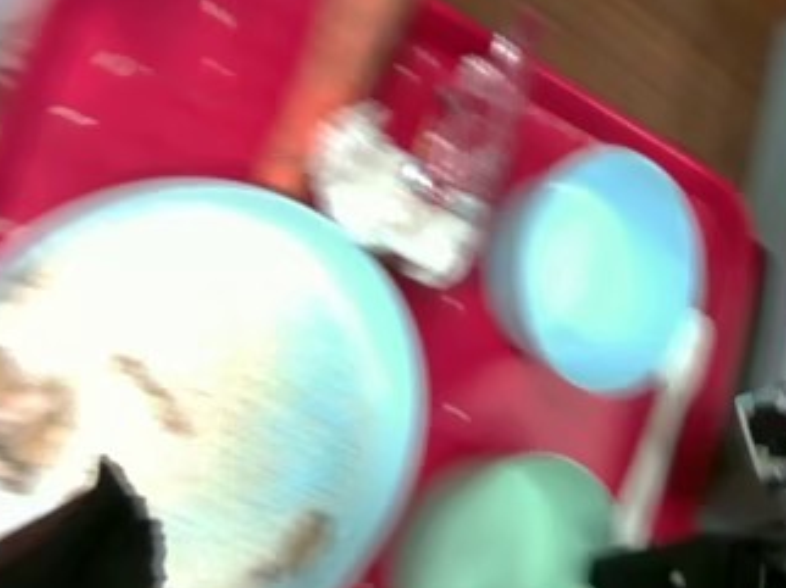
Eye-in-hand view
Input: Right or left? Which way must the plate at <186, 245> be moved for it to appear horizontally centred in the photo?
(A) right
(B) left
Output: A
Input: Looking at this photo, which direction (right or left) should the gripper shift to avoid the red tray at <145, 93>?
(A) right
(B) left
Output: A
Input: Does a forward translation of 100 mm leave the gripper's fingertips short of the point level with the red tray at <145, 93>?
(A) Yes
(B) No
Output: A
Input: Down or up: in the picture, where is the plate at <186, 245> compared with the red tray at <145, 93>?
(A) down
(B) up
Output: A
